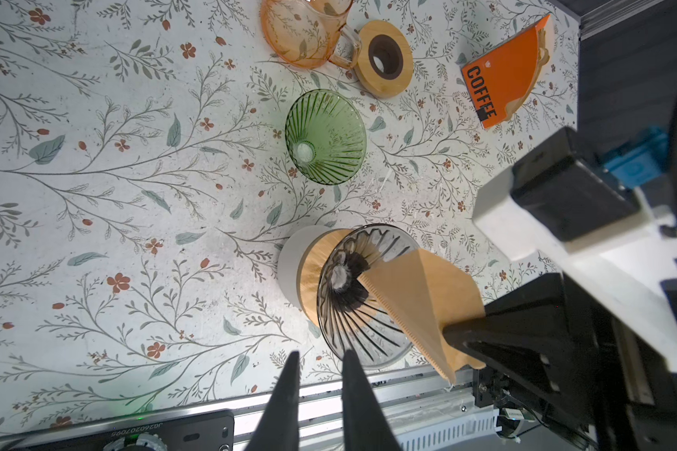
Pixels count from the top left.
the orange filter holder @ (x=502, y=72), width
(1) 7 inches
(2) 3 inches
(3) 14 inches
2
From where this photo was taken, how far away is the orange filter holder @ (x=502, y=72)?
(1) 2 inches
(2) 4 inches
(3) 8 inches
(4) 17 inches
4
